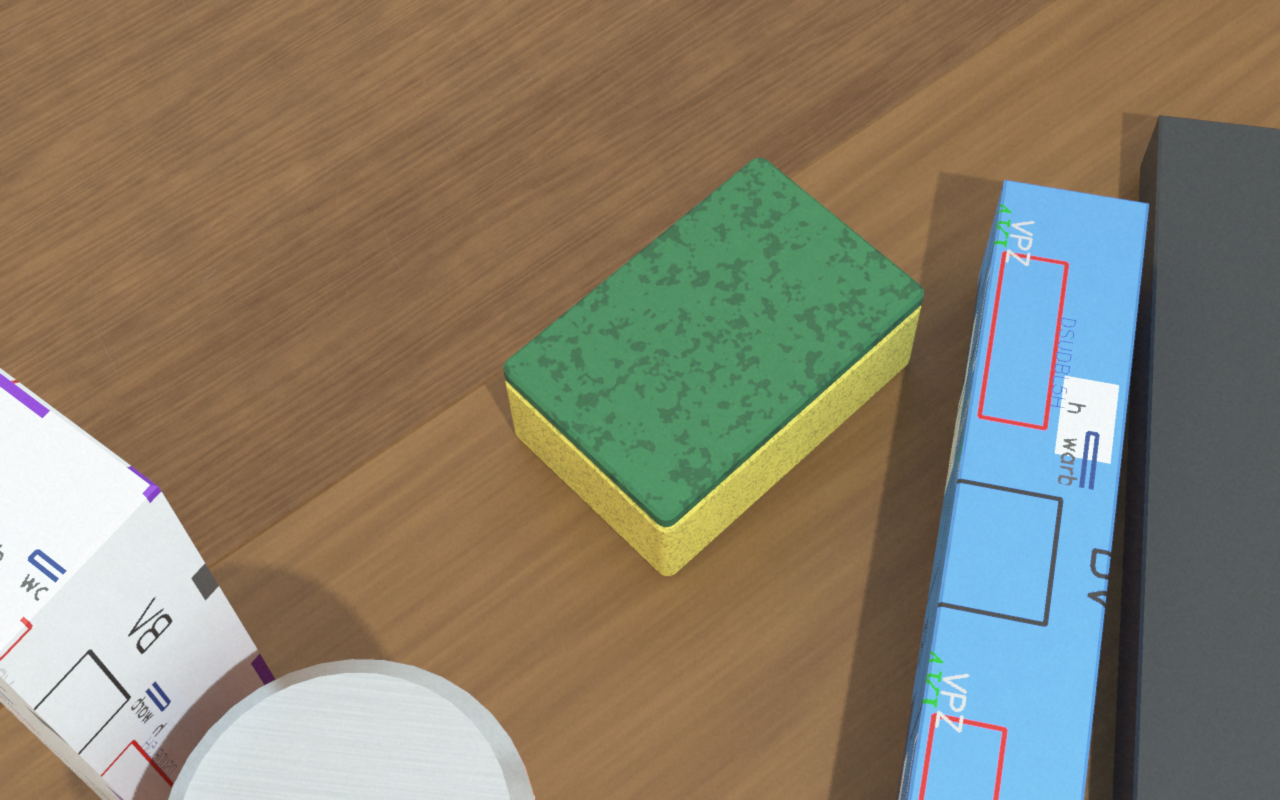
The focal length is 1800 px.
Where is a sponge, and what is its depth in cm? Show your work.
Location: (712, 362)
Endpoints: (569, 486), (853, 230)
Apparent size = sqrt((853 - 569)**2 + (486 - 230)**2) = 382 px
Physical size ~ 9.8 cm
Distance from the camera = focal length * physical size / apparent size = 1800 * 9.8 / 382 = 46.2 cm
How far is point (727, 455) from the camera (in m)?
0.435
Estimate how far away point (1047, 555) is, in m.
0.410
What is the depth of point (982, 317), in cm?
44.2
